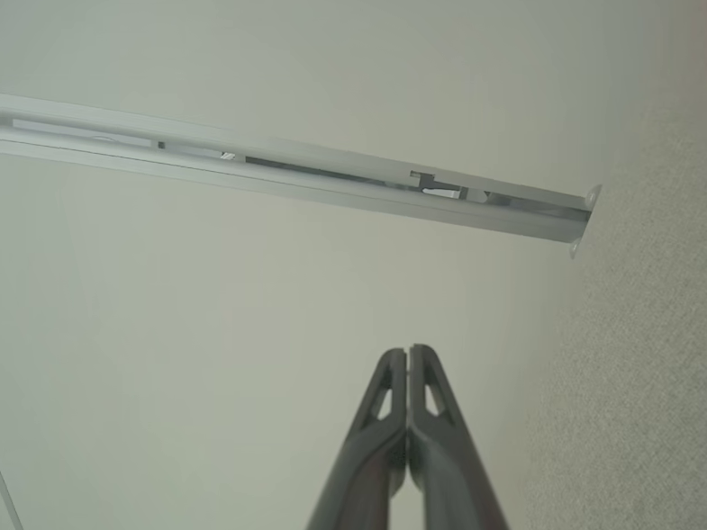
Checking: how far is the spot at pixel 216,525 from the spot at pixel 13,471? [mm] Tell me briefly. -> 439 mm
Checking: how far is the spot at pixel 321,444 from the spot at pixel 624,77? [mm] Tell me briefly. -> 773 mm
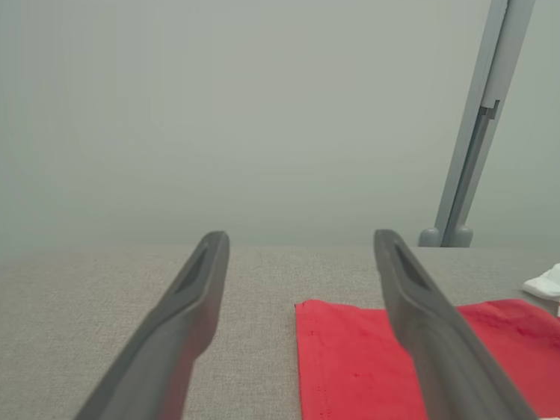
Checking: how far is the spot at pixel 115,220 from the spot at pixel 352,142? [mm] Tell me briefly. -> 461 mm
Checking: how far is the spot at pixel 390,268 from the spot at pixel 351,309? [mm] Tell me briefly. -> 239 mm
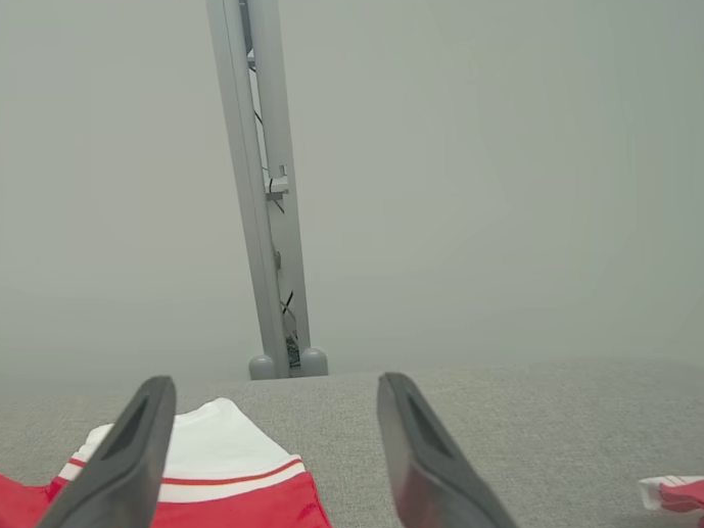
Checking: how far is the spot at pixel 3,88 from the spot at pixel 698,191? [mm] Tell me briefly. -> 853 mm
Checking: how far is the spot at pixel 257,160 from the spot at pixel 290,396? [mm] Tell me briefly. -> 350 mm
